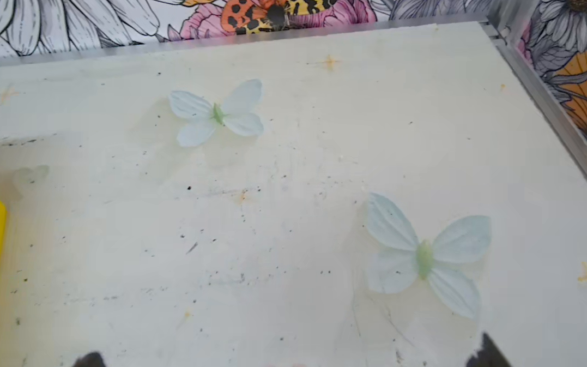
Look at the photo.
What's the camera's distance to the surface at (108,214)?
13 in
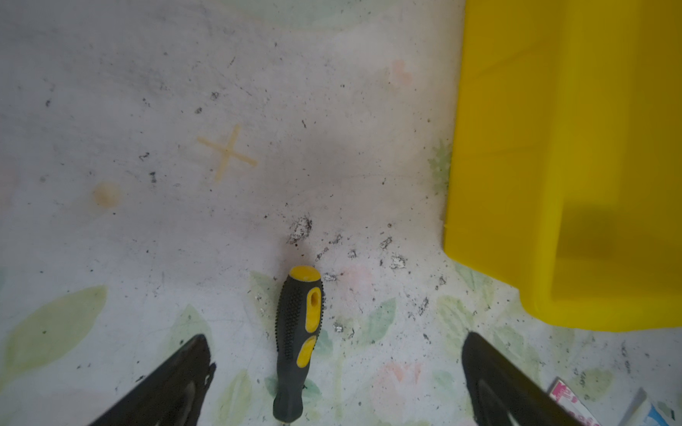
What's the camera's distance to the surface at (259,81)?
6 in
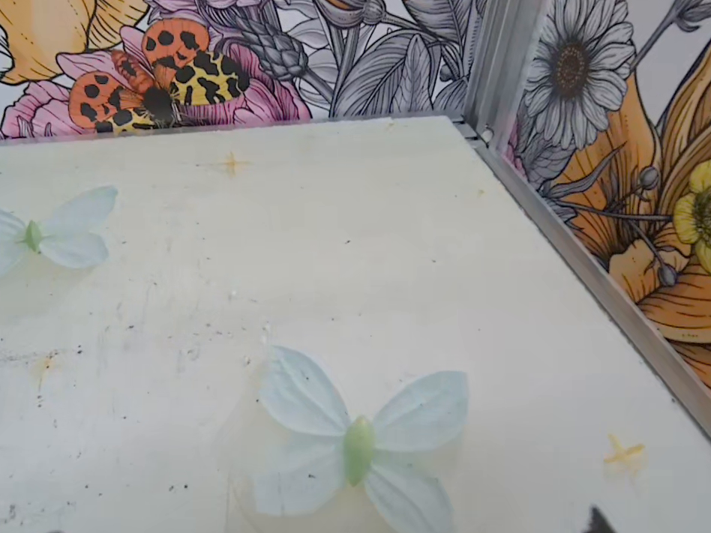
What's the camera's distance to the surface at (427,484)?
9 in
